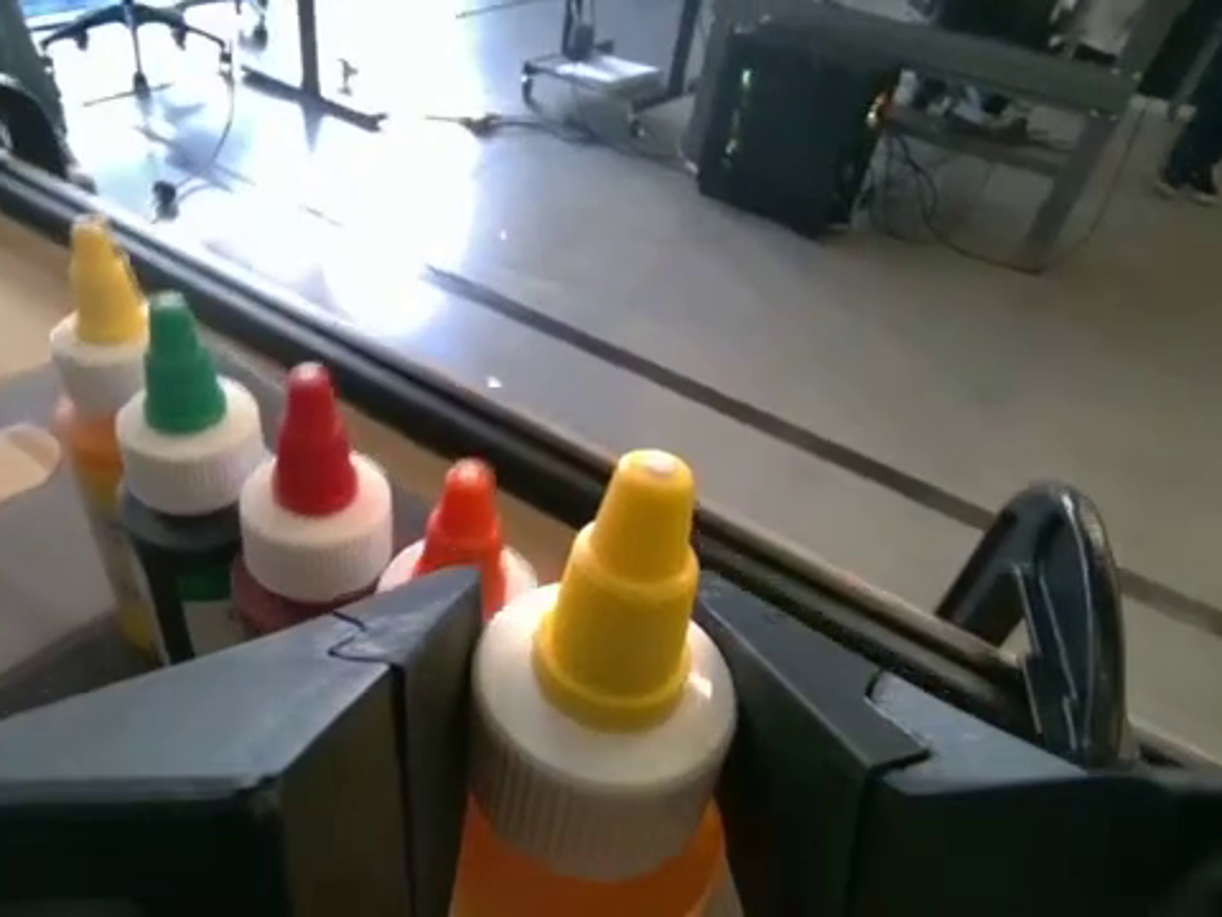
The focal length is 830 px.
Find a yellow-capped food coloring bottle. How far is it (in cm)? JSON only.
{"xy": [617, 668], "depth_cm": 7.5}
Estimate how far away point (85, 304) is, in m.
0.186
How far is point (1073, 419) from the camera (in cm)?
186.5
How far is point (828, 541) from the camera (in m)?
1.500
